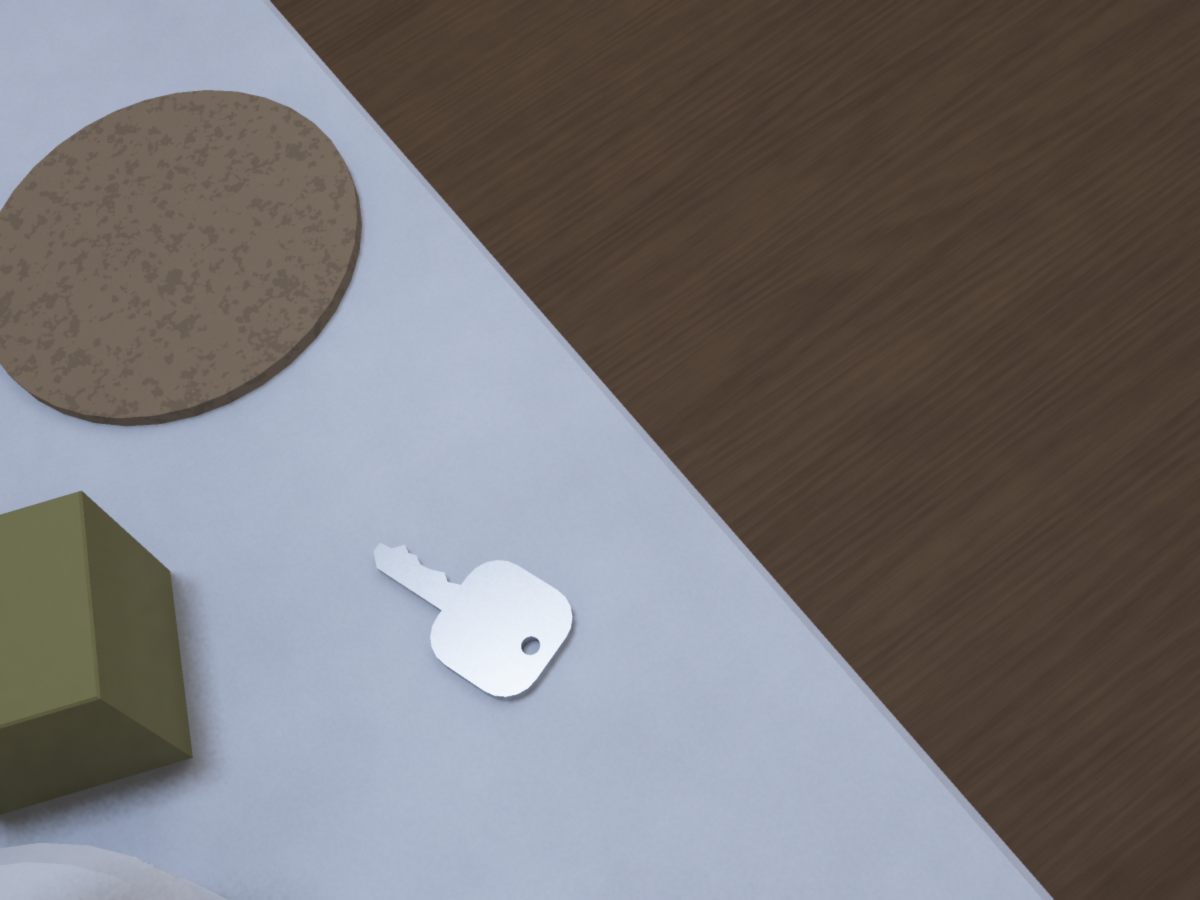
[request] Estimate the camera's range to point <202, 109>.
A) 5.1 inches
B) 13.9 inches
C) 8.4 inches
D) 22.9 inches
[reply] B
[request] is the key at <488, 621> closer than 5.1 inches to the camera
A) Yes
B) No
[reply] B
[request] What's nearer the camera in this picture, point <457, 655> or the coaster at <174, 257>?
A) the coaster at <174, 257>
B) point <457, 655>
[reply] B
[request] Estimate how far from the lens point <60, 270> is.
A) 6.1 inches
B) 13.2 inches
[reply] B
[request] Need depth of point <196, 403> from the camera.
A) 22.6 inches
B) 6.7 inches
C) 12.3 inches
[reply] C
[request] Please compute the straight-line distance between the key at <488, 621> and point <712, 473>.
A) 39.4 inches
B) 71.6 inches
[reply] A
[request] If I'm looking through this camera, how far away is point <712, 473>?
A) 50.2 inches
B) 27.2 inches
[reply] A
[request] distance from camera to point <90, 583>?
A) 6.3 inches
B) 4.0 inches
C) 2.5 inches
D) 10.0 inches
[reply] D
